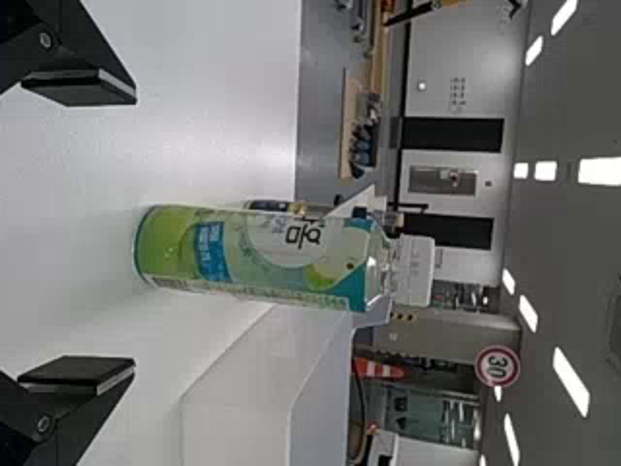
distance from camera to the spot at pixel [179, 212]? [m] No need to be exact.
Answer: 0.29 meters
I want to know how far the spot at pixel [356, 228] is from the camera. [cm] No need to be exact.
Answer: 25 centimeters
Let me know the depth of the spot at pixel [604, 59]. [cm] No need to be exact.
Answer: 486 centimeters
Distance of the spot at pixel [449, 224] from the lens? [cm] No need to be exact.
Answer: 1082 centimeters
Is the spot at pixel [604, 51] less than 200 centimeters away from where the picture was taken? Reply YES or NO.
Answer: NO
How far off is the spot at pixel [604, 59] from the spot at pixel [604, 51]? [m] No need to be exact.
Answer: 0.11 meters
